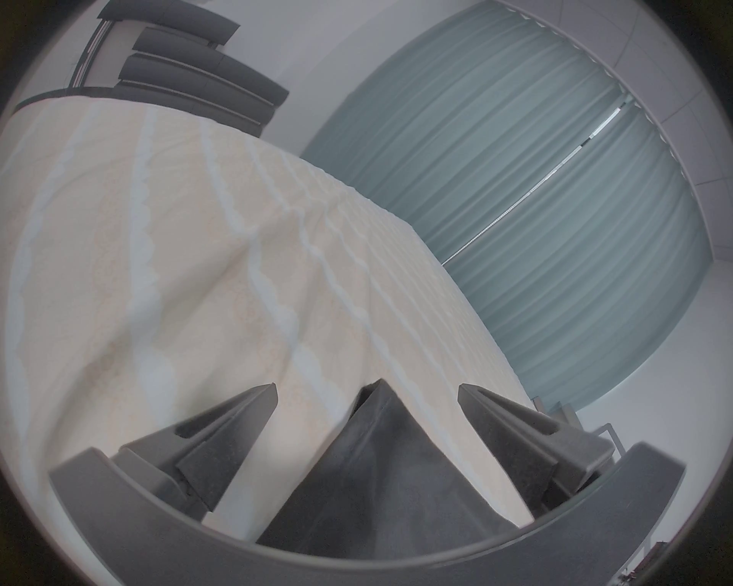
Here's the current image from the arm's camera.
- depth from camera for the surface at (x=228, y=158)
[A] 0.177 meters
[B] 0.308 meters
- [A]
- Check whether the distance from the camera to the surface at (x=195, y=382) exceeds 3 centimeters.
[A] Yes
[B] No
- [A]
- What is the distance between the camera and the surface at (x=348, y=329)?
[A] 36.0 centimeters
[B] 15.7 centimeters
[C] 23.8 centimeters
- [B]
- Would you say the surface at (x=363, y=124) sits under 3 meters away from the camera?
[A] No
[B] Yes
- [B]
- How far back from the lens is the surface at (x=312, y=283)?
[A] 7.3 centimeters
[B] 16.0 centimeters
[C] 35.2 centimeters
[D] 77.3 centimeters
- [B]
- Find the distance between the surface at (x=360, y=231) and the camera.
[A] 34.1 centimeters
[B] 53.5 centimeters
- [A]
